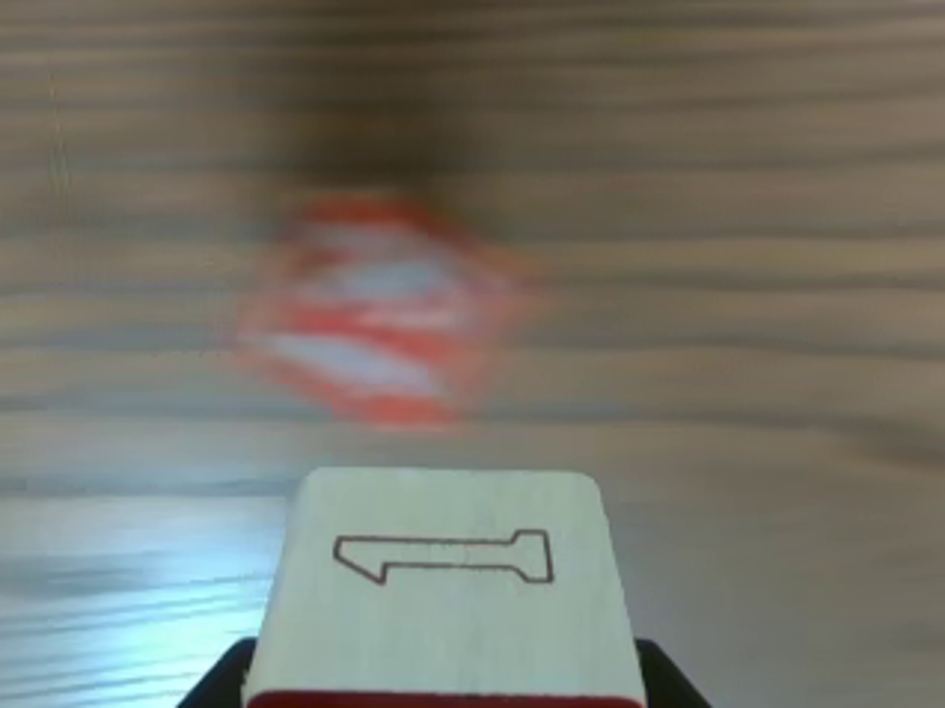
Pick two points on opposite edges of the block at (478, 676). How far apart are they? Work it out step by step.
Actual size ≈ 2.8 cm
Opposite edges: (248, 676), (640, 676)
Size in pixels = 640 − 248 = 392 px
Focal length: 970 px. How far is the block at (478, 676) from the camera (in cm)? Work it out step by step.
Distance = focal length × actual size / size in pixels = 970 × 2.8 / 392 = 6.9 cm
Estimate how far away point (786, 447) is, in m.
0.19
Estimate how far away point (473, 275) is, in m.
0.18
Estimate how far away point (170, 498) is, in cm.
18.4
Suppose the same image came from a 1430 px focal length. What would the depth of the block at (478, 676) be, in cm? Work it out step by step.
Distance = focal length × actual size / size in pixels = 1430 × 2.8 / 392 = 10.2 cm
